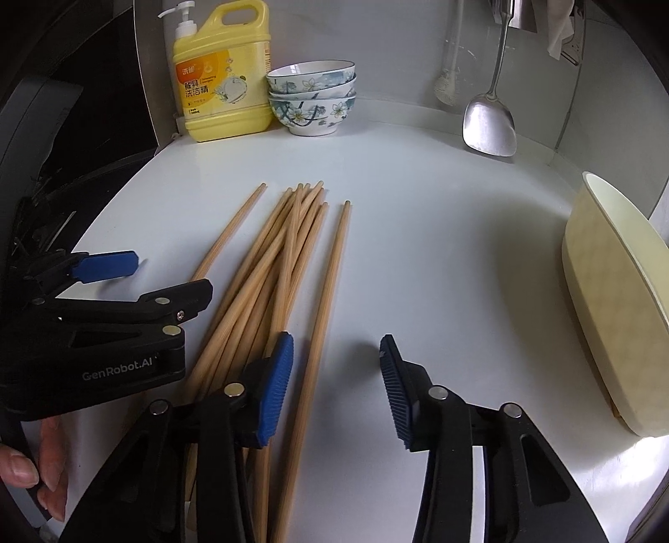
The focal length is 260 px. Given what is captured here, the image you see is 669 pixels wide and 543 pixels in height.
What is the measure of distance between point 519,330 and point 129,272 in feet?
0.919

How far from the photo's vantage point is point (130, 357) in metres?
0.065

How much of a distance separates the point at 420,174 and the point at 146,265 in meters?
0.273

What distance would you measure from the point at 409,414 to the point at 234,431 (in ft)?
0.174

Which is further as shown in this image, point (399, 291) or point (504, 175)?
point (504, 175)

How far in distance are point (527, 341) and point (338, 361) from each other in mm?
123

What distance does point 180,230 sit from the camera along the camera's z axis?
18.5 cm

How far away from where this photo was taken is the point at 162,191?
229mm

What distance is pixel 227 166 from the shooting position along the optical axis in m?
0.253

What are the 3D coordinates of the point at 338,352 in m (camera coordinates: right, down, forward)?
(0.001, 0.035, 0.128)

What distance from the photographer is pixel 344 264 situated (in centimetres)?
16.4

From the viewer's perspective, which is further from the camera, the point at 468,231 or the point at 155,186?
the point at 155,186

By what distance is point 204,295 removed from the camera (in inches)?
5.13

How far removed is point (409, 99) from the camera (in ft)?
1.070

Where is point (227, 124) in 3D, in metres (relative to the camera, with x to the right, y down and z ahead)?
(-0.156, -0.230, 0.293)

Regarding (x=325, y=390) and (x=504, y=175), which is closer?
(x=325, y=390)

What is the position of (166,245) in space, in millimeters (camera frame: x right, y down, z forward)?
(-137, -31, 174)

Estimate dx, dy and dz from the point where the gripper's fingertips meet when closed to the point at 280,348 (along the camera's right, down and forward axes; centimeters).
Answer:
(-2.5, -0.9, -2.3)

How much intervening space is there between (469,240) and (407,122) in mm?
290

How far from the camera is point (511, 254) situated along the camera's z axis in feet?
0.584

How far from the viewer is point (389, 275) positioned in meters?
0.160

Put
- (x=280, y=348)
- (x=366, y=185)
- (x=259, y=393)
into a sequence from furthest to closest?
1. (x=366, y=185)
2. (x=280, y=348)
3. (x=259, y=393)

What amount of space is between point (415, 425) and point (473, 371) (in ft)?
0.240

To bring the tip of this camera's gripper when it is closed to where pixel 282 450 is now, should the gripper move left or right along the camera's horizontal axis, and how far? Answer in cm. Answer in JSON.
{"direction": "left", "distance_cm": 2.5}

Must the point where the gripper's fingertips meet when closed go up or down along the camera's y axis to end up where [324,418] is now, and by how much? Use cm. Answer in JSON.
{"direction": "down", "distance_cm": 2.5}

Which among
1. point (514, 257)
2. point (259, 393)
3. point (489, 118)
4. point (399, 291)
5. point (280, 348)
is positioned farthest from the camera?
point (489, 118)

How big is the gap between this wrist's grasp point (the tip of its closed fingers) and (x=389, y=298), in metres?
0.046
